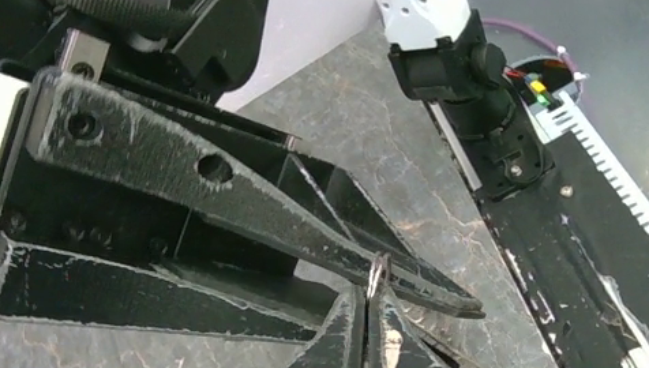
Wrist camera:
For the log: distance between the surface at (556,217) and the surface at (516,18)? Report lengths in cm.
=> Approximately 27.5 cm.
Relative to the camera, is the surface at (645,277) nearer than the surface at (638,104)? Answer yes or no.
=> Yes.
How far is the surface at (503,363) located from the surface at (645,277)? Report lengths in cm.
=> Best guess: 13.5 cm.
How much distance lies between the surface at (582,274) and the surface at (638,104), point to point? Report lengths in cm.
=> Around 18.1 cm.
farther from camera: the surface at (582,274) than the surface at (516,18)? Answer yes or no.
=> No.
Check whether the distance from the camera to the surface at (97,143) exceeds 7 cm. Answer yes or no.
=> Yes.
